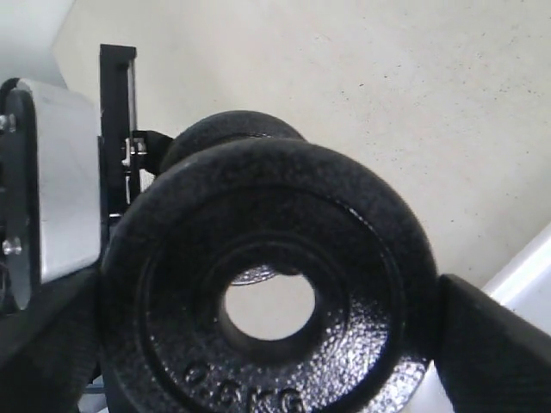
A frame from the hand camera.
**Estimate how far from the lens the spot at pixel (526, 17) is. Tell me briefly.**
The depth of the spot at pixel (526, 17) is 30.0 centimeters.

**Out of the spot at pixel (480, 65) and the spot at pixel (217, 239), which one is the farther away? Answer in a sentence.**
Of the spot at pixel (480, 65) and the spot at pixel (217, 239), the camera is farther from the spot at pixel (480, 65).

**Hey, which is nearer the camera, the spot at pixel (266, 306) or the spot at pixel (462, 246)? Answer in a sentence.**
Of the spot at pixel (266, 306) and the spot at pixel (462, 246), nearest the camera position is the spot at pixel (462, 246).

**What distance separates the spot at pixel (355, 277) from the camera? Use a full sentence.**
The distance from the camera to the spot at pixel (355, 277) comes out to 8.8 centimeters.

